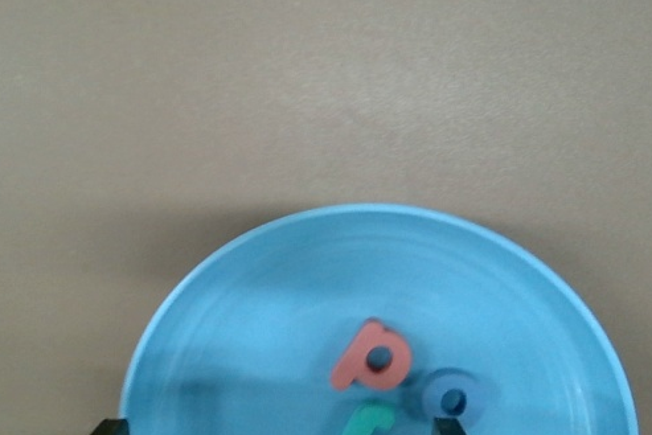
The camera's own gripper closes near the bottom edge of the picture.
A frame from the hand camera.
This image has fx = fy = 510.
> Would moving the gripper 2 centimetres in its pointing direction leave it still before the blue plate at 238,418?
Yes.
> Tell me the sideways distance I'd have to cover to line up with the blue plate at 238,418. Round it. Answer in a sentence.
The horizontal offset in the image from the tool tip to the blue plate at 238,418 is 0.02 metres left.
